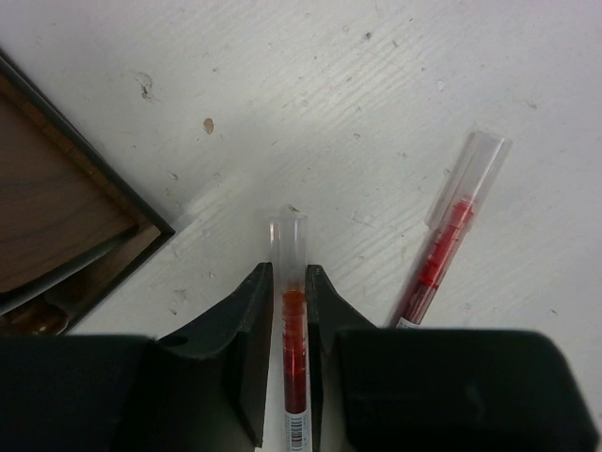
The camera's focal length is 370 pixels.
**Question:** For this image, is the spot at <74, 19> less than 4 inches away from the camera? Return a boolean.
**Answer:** false

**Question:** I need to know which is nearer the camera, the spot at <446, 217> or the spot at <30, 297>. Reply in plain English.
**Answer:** In the comparison between the spot at <446, 217> and the spot at <30, 297>, the closer to the camera is the spot at <30, 297>.

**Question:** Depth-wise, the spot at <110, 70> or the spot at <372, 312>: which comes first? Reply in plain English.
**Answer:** Of the spot at <110, 70> and the spot at <372, 312>, the shallower in depth is the spot at <110, 70>.

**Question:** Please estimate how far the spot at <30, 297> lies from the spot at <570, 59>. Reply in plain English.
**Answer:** The 3D distance between the spot at <30, 297> and the spot at <570, 59> comes to 7.7 inches.

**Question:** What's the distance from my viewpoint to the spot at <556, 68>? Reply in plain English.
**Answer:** The estimated depth of the spot at <556, 68> from the camera is 5.7 inches.

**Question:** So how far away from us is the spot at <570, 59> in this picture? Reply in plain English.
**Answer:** The spot at <570, 59> sits 5.7 inches from the camera.

